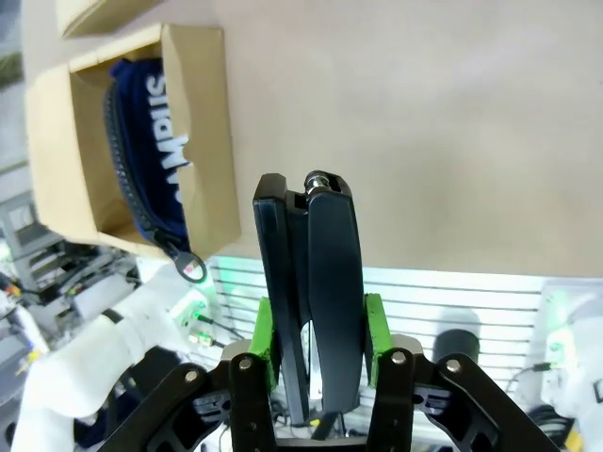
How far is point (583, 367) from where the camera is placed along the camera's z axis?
311mm

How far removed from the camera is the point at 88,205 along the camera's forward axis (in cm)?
38.7

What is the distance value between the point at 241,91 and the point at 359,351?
29.4 centimetres

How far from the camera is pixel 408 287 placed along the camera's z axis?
19.68 inches

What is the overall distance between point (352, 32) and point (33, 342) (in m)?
2.273

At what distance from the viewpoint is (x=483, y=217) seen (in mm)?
282

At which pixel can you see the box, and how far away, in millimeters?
(203, 121), 307 millimeters

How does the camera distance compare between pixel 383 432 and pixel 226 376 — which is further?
pixel 226 376

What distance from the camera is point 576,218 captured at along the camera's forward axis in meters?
0.240

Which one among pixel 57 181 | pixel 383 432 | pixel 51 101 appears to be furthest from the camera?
pixel 57 181

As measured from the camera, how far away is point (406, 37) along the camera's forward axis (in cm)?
24.8

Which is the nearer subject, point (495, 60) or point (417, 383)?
point (417, 383)

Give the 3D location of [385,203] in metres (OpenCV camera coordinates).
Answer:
(0.080, -0.029, 0.318)

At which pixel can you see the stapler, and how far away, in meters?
[311, 273], 0.116 meters

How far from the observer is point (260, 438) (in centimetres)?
7.4

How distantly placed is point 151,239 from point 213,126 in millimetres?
130

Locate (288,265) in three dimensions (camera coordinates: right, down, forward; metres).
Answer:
(-0.004, 0.010, 0.114)

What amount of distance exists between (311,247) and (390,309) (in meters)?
0.453

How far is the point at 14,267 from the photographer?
4.345 ft
